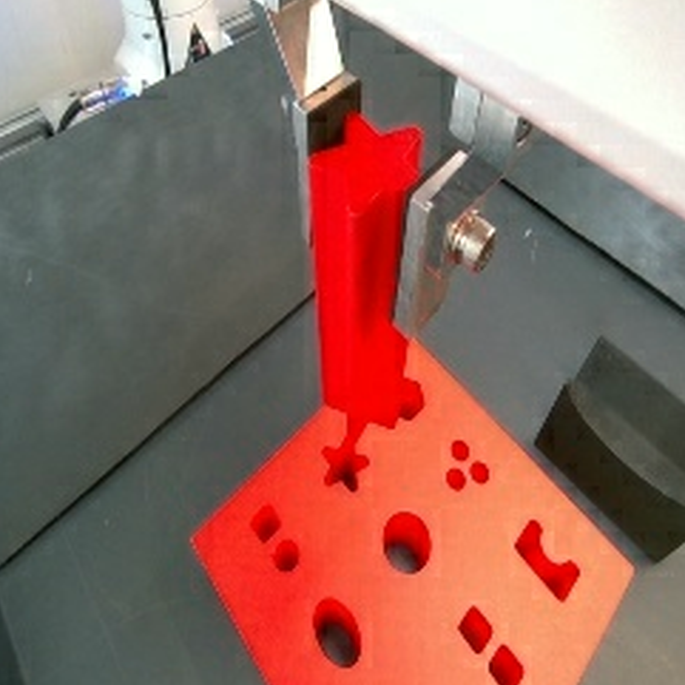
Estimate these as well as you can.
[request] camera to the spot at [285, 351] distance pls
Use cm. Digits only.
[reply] 47.1
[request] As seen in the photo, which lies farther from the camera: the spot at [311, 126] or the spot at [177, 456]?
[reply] spot at [177, 456]
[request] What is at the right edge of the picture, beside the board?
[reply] A dark block with a curved face
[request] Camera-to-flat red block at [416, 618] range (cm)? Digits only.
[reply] 29.9
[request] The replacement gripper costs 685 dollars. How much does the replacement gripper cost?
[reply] 685 dollars
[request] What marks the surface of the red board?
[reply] Cut-out holes of various shapes
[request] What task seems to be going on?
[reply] A gripper is inserting a red star-shaped peg into a matching hole in a board.
